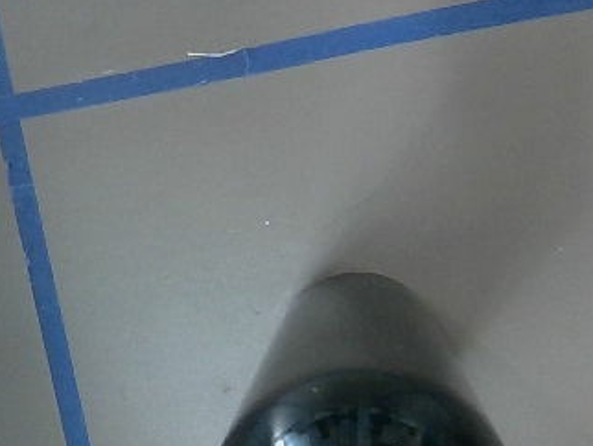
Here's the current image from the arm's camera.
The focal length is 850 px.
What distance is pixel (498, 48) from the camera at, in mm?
about 319 mm
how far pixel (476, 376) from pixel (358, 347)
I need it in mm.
about 136 mm
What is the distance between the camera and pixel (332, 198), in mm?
about 332 mm
